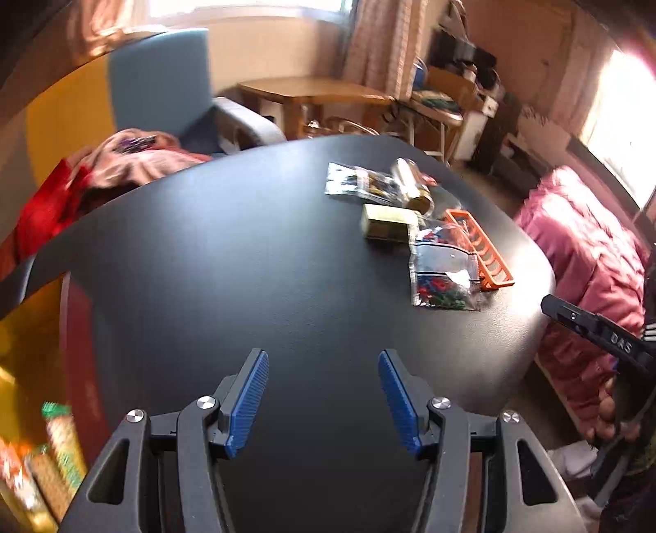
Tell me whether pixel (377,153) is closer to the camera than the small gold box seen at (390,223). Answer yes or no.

No.

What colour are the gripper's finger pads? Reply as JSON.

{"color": "blue"}

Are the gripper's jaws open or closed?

The gripper's jaws are open.

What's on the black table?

Clear plastic packets, a gold can, a small gold box, an orange basket

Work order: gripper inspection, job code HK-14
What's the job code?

The job code is HK-14.

